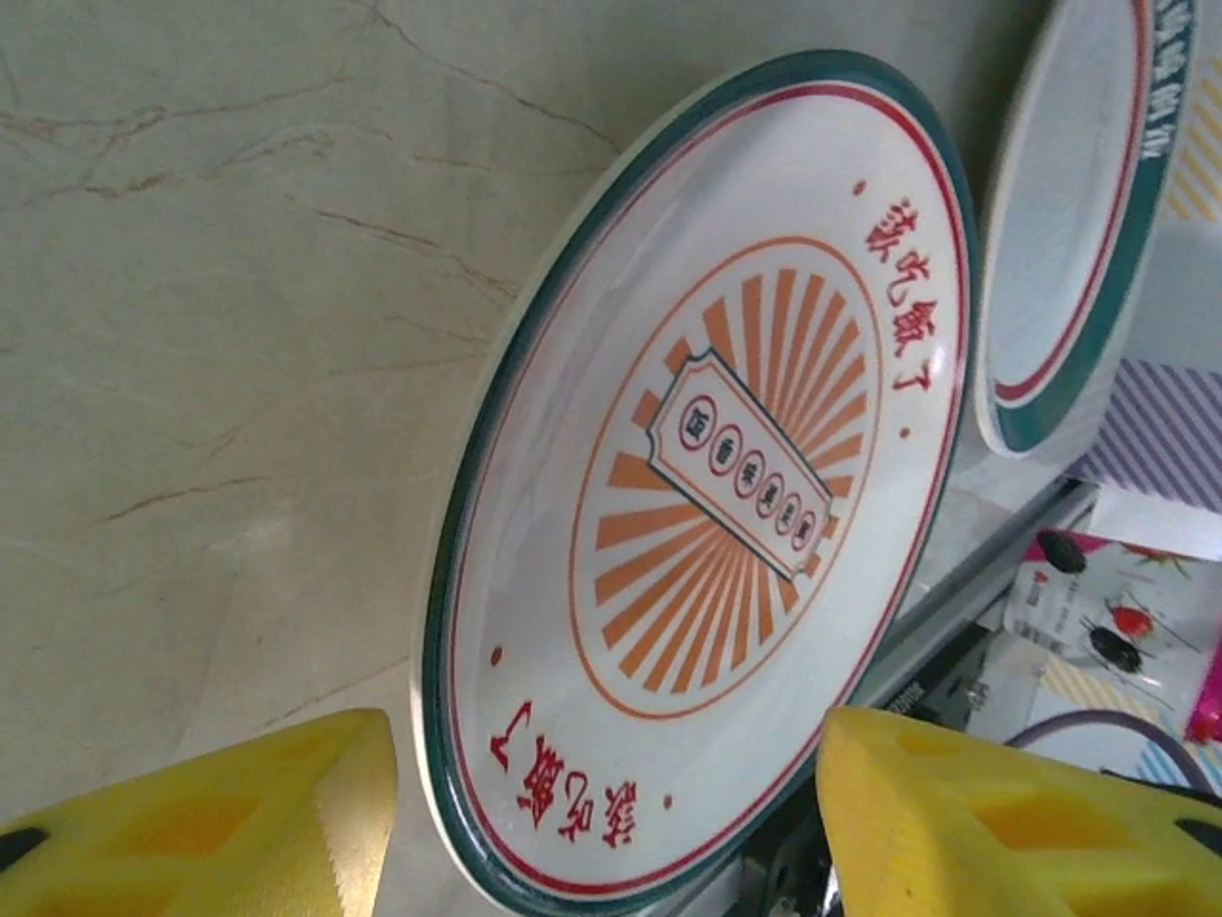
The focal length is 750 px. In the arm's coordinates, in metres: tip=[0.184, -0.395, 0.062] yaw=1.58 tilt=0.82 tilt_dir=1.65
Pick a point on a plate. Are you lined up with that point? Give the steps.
Plate: at (701, 469)
Where the gripper would land if it went straight down: (461, 647)
Error right in the image ≈ 0.066 m
Error up in the image ≈ 0.006 m
Image right, in the arm's axes = (cos(yaw), sin(yaw)) = (cos(1.58), sin(1.58)) = (-0.009, 1.000)
Image up, in the arm's axes = (-sin(yaw), cos(yaw)) = (-1.000, -0.009)
Move = error right × image right + error up × image up = 0.066 × (-0.009, 1.000) + 0.006 × (-1.000, -0.009) = (-0.007, 0.066) m
Target = tip + move = (0.184, -0.395) + (-0.007, 0.066) = (0.177, -0.329) m
Length of the move = √((-0.007)² + 0.066²) = 0.066 m
Lined up (within 0.02 m)? 0.066 ≥ 0.02, so no
